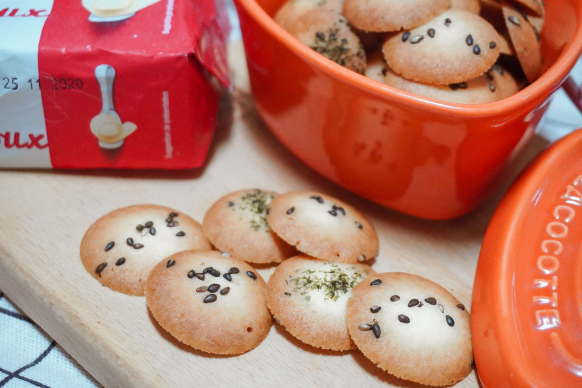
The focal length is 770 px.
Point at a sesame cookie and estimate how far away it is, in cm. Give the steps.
Location: (461, 90)
Opposite edges: (384, 80), (518, 89)
Size in the image = √((518 - 384)² + (89 - 80)²) = 134 px
Real size ≈ 4.7 cm
Distance = focal length · real size / size in the image = 770 · 4.7 / 134 = 27.0 cm
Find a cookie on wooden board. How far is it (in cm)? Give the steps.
Location: (137, 243)
Opposite edges: (83, 263), (197, 221)
Size in the image = √((197 - 83)² + (263 - 221)²) = 121 px
Real size ≈ 4.2 cm
Distance = focal length · real size / size in the image = 770 · 4.2 / 121 = 26.7 cm
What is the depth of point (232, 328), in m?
0.247
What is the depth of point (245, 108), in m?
0.348
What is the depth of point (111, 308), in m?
0.259
